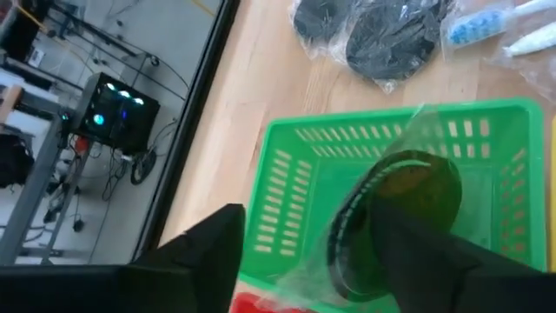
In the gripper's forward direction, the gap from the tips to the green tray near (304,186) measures 10.9 centimeters.
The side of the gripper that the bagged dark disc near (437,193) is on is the right.
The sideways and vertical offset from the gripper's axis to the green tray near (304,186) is 0.9 centimeters to the right and 4.2 centimeters down.
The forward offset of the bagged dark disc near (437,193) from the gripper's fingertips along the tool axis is 1.9 centimeters.
